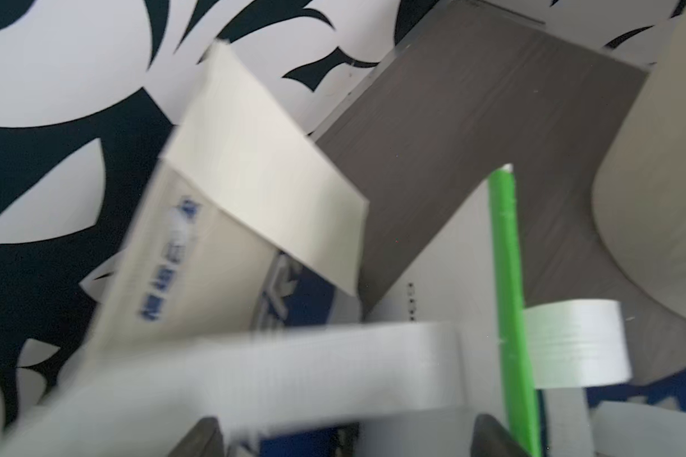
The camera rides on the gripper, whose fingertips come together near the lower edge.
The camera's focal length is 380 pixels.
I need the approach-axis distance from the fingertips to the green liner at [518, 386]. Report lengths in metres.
0.006
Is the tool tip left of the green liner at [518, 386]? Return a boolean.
true
